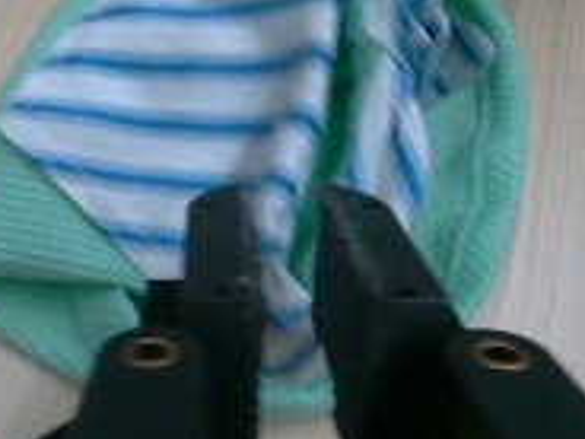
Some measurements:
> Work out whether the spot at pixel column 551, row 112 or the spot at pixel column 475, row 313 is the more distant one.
spot at pixel column 551, row 112
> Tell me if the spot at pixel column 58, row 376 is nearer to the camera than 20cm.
Yes.
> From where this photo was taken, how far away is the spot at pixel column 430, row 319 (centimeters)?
7.5
